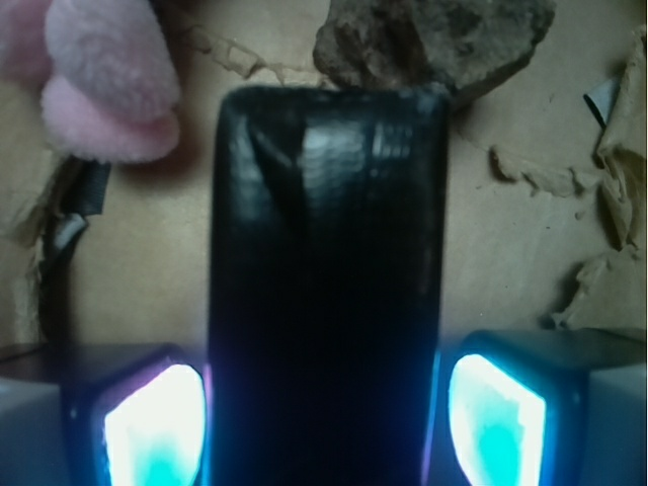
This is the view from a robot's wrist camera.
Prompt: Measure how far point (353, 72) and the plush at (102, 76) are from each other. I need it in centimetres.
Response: They're about 4 centimetres apart.

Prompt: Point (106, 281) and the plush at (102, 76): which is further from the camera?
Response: Point (106, 281) is deeper.

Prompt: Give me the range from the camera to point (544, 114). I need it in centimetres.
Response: I'd say 7 centimetres.

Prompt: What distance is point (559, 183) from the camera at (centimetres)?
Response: I'd estimate 7 centimetres.

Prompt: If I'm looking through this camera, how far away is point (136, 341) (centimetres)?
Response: Roughly 7 centimetres from the viewpoint.

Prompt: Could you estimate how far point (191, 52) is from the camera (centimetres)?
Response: About 7 centimetres.

